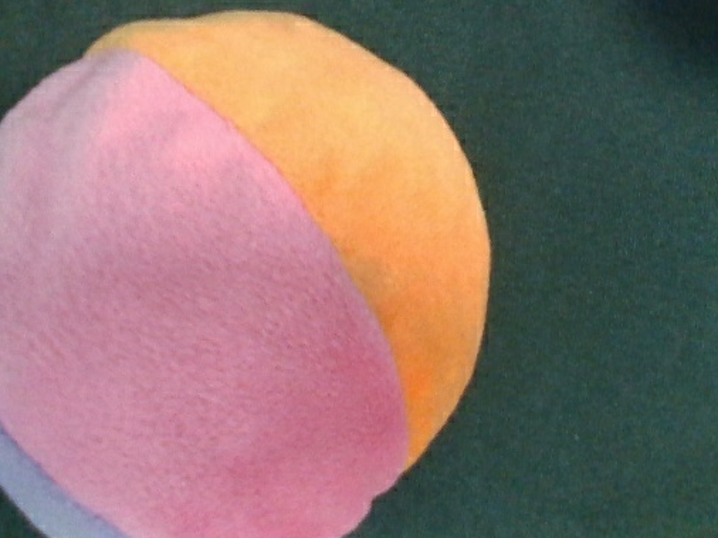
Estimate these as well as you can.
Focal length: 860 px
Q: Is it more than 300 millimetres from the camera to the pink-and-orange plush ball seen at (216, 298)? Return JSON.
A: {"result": false}
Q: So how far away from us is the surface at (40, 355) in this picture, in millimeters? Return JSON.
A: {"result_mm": 134}
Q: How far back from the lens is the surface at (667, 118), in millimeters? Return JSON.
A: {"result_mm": 222}
